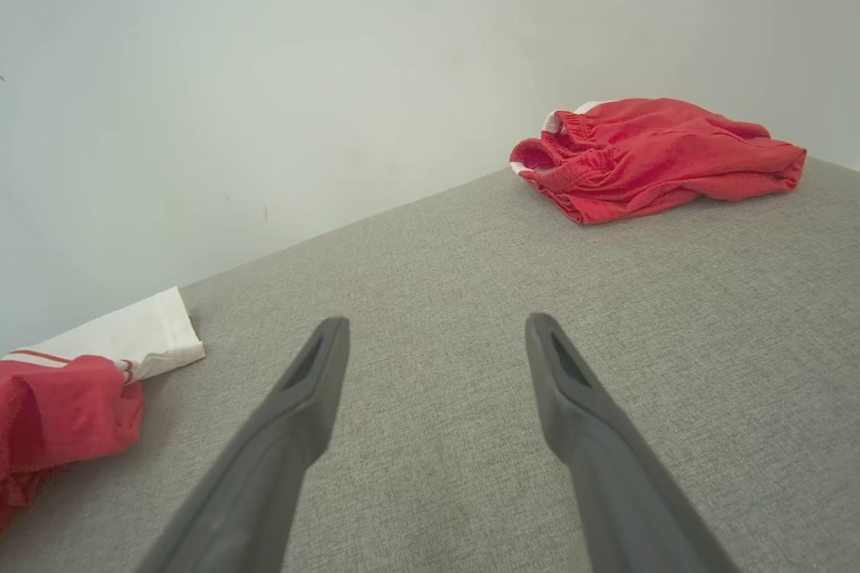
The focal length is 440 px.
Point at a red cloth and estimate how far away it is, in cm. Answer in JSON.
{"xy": [622, 159], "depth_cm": 28.5}
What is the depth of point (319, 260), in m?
0.38
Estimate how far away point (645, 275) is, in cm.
24.4
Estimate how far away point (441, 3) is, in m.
0.51
